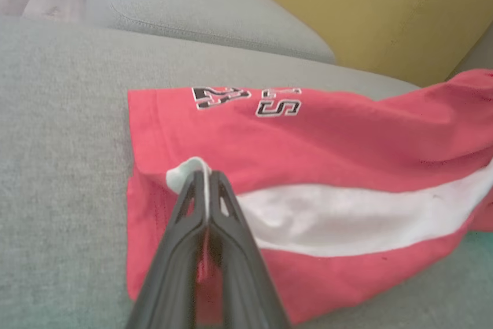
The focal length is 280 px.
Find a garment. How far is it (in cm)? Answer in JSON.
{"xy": [368, 178], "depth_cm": 16.4}
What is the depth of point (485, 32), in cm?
68.9
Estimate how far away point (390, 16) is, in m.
0.62
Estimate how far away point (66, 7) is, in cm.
132.9
